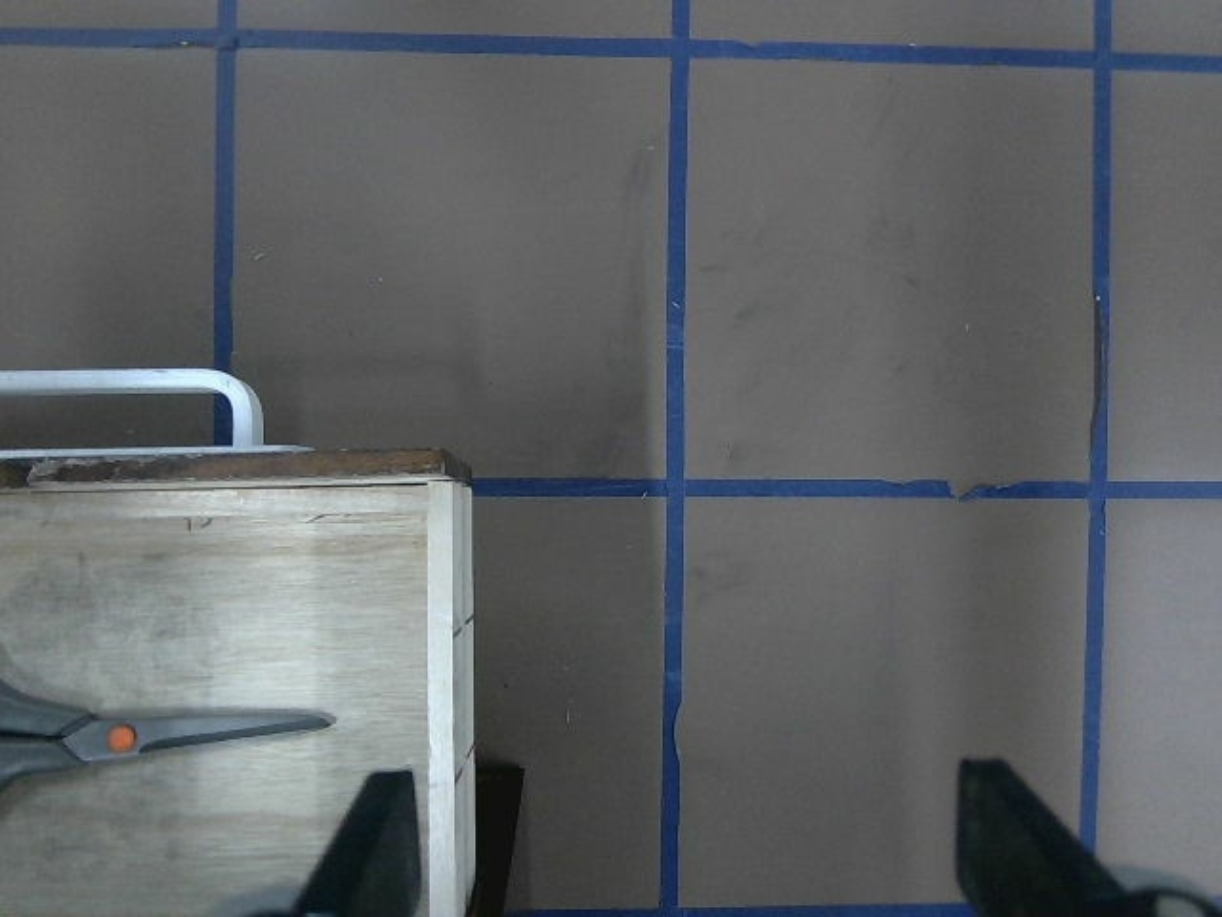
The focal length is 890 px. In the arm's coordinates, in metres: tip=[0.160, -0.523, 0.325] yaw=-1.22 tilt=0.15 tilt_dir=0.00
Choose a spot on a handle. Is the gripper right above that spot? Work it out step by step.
Handle: at (20, 381)
Going straight down, the gripper lands at: (614, 590)
Offset right in the image ≈ -0.225 m
Offset up in the image ≈ 0.098 m
Image right, in the arm's axes = (cos(yaw), sin(yaw)) = (cos(-1.22), sin(-1.22)) = (0.344, -0.939)
Image up, in the arm's axes = (-sin(yaw), cos(yaw)) = (0.939, 0.344)
Move = offset right · image right + offset up · image up = -0.225 · (0.344, -0.939) + 0.098 · (0.939, 0.344) = (0.015, 0.245) m
Goal = tip + move = (0.160, -0.523) + (0.015, 0.245) = (0.175, -0.278) m
Length of the move = √(0.015² + 0.245²) = 0.245 m
Lined up (within 0.02 m)? 0.245 ≥ 0.02, so no
